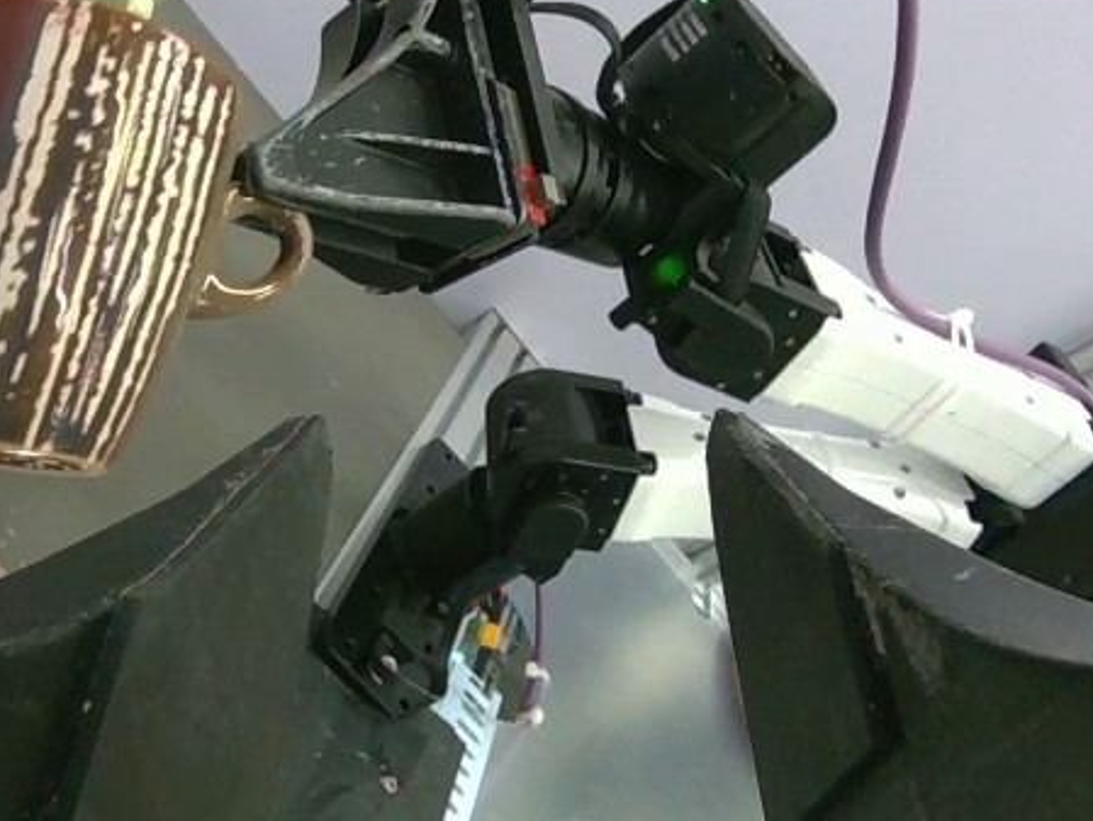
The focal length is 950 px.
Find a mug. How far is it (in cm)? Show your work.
Pixel: (66, 154)
Opposite edges: (63, 470), (131, 14)
Apparent size = √((131 - 63)² + (470 - 14)²) = 461 px
Real size ≈ 9.0 cm
Depth = focal length × real size / apparent size = 950 × 9.0 / 461 = 18.5 cm
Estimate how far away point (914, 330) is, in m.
0.444
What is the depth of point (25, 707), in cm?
6.0
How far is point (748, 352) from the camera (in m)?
0.392
